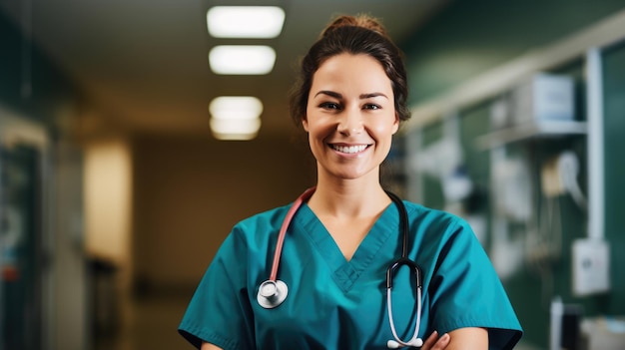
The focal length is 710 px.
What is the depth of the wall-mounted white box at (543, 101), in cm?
264.5
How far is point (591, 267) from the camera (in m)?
2.445
